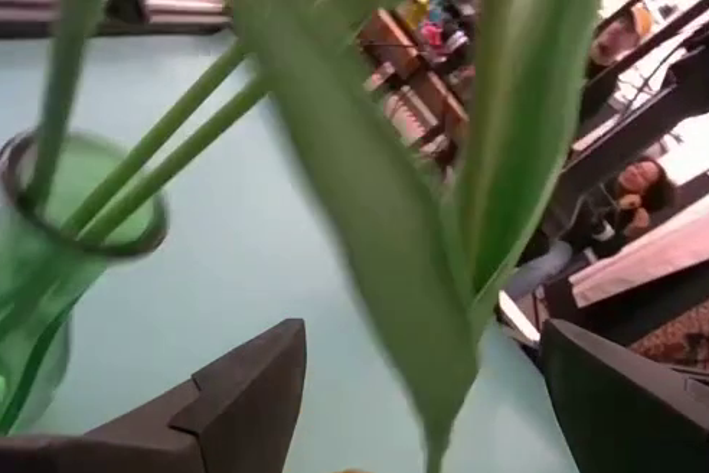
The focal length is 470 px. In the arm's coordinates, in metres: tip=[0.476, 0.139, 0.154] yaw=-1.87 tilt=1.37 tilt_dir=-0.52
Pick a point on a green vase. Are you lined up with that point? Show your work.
Green vase: at (0, 299)
Spot straight below the gripper: below the picture
Gap right in the picture ≈ -0.078 m
Gap up in the picture ≈ 0.016 m
Picture right, in the arm's axes = (cos(yaw), sin(yaw)) = (cos(-1.87), sin(-1.87)) = (-0.295, -0.956)
Picture up, in the arm's axes = (-sin(yaw), cos(yaw)) = (0.956, -0.295)
Move = gap right × picture right + gap up × picture up = -0.078 × (-0.295, -0.956) + 0.016 × (0.956, -0.295) = (0.038, 0.070) m
New position = tip + move = (0.476, 0.139) + (0.038, 0.070) = (0.514, 0.209) m
Distance to move = √(0.038² + 0.070²) = 0.080 m
Lined up (within 0.02 m)? 0.080 ≥ 0.02, so no
